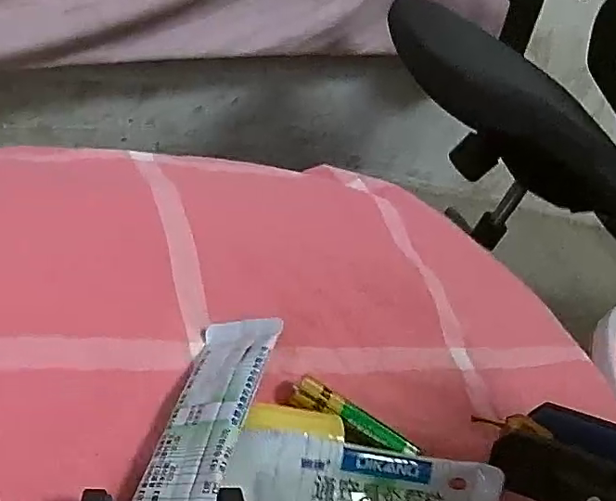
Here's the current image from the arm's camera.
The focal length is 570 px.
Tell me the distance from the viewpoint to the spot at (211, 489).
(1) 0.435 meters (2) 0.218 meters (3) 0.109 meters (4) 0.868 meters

3

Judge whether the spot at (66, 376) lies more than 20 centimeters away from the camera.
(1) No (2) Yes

1

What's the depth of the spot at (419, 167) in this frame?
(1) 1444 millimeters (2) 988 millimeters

1

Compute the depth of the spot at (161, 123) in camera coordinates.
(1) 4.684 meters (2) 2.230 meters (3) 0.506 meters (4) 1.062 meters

4

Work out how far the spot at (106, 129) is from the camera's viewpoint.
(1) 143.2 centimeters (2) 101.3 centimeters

2

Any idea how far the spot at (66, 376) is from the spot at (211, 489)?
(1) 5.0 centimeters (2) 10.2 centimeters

1

